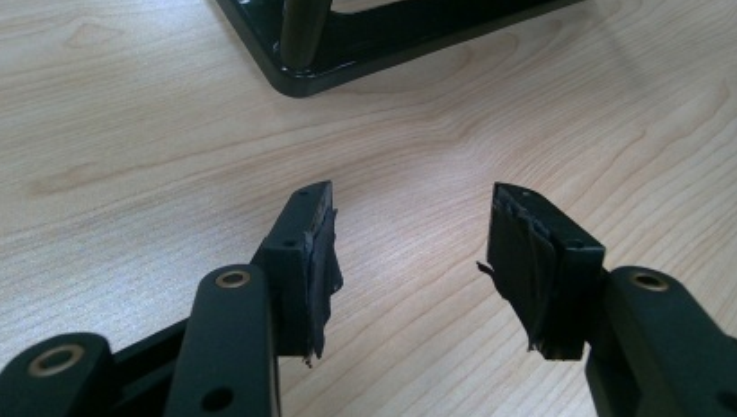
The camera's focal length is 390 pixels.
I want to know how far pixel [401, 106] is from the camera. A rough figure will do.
roughly 0.19 metres

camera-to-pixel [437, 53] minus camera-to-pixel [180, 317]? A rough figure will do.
roughly 0.09 metres

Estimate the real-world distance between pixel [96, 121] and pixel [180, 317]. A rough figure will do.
roughly 0.08 metres

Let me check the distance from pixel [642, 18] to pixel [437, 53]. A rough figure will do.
roughly 0.21 metres

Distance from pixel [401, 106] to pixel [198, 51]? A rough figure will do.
roughly 0.10 metres

